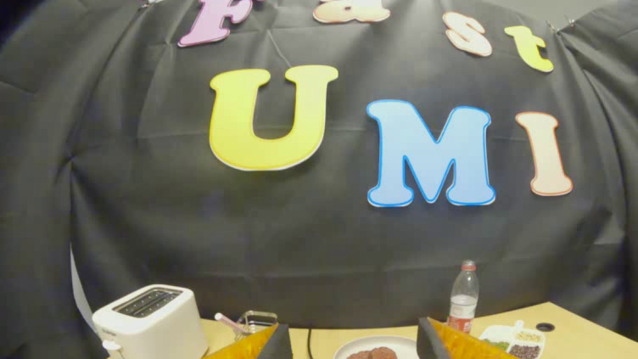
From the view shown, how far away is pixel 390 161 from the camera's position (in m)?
0.697

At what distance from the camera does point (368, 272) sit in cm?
65.5

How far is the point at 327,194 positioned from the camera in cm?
68.6

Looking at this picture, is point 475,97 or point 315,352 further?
point 475,97

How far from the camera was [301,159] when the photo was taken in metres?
0.698

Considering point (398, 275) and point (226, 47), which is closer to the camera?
point (398, 275)

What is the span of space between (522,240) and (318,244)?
24.24 inches

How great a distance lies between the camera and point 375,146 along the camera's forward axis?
698 millimetres

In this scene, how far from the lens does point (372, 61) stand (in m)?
0.754

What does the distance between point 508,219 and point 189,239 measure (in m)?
0.913

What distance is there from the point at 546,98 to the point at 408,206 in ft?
2.560

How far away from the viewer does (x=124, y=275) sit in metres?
0.624

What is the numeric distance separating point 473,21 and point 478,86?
436 millimetres

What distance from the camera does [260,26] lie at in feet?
2.628

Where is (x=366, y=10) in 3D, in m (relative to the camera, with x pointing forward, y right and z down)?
(0.826, 0.152, -0.731)

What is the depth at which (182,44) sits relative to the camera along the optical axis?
0.787m

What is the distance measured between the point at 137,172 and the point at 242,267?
0.446 m

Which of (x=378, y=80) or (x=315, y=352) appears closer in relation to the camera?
(x=315, y=352)

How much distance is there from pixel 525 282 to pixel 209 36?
141.9 centimetres

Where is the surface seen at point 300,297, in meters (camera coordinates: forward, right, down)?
(0.649, -0.054, 0.348)

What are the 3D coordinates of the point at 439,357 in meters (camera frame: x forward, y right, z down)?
(0.082, 0.049, 0.084)
